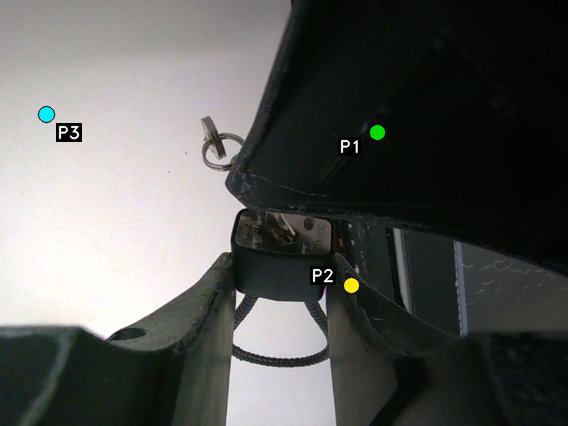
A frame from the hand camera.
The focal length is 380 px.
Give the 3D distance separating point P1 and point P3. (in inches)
12.3
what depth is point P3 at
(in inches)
12.0
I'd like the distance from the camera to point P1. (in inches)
3.2
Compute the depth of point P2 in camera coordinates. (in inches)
4.2
